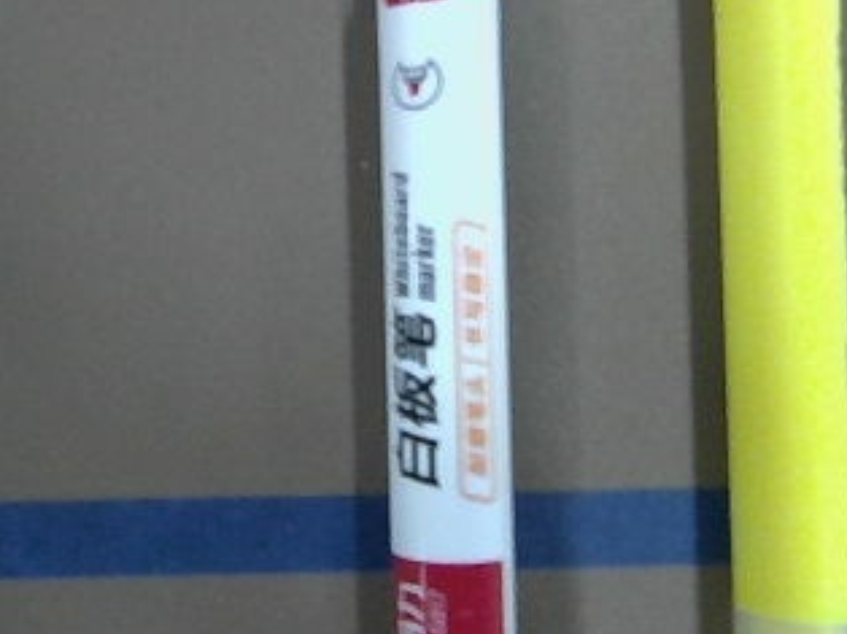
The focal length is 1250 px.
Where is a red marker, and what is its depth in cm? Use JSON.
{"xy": [438, 4], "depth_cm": 15.4}
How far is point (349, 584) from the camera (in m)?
0.163
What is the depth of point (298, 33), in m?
0.168
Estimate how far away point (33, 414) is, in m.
0.163
